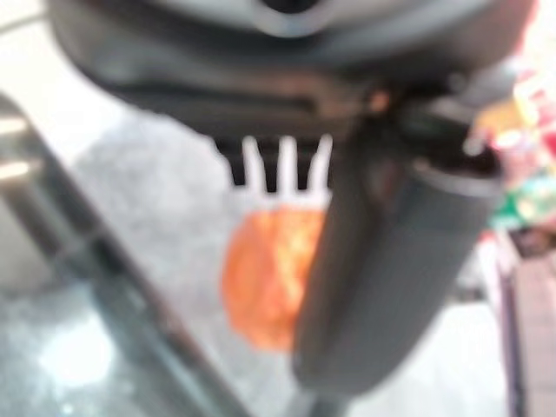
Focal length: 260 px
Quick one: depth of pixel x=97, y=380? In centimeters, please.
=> 11.1 cm from the camera.
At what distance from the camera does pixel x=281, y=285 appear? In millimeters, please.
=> Looks like 119 mm.
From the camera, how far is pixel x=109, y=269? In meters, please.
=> That's 0.131 m.
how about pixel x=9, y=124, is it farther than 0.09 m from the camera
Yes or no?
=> yes
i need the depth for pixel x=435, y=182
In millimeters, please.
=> It's roughly 45 mm from the lens.
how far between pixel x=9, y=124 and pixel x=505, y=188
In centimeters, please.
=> About 20.4 cm apart.
